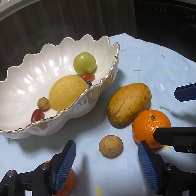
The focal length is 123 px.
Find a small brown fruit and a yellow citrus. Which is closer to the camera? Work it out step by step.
Small brown fruit: pixel (110, 146), depth ≈ 13.0 cm
Yellow citrus: pixel (66, 92), depth ≈ 15.2 cm
Depths: 13.0 < 15.2
Closer to the camera: small brown fruit
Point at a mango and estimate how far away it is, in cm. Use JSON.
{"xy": [129, 104], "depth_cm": 15.5}
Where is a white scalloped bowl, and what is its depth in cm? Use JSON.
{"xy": [14, 87], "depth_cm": 23.2}
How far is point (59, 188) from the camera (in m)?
0.065
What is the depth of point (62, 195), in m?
0.103
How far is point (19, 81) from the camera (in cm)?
24.6
